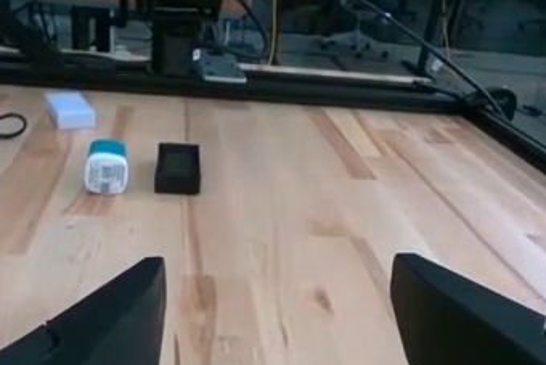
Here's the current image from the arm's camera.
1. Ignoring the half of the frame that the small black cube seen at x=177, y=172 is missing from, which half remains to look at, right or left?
Left
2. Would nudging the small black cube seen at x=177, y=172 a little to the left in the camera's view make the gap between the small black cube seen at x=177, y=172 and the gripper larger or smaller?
Larger
